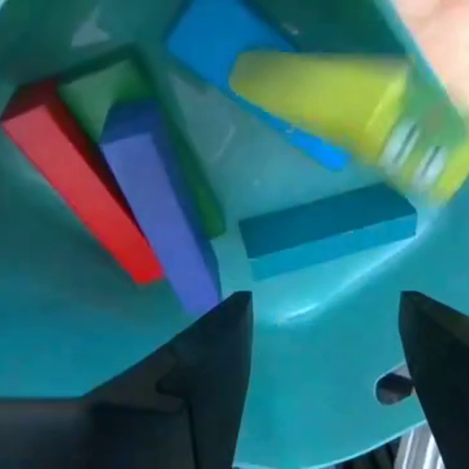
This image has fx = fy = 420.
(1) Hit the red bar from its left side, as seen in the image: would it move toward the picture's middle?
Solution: yes
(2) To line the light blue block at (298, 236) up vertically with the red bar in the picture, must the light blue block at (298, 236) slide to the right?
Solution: no
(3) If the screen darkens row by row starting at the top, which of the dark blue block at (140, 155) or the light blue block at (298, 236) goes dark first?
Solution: the dark blue block
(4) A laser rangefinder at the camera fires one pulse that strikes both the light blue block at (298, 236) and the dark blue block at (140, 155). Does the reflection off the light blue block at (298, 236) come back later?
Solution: yes
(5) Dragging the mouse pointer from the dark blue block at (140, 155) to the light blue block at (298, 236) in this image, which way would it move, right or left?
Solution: right
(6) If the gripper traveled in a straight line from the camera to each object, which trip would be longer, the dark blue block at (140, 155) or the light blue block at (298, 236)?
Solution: the light blue block
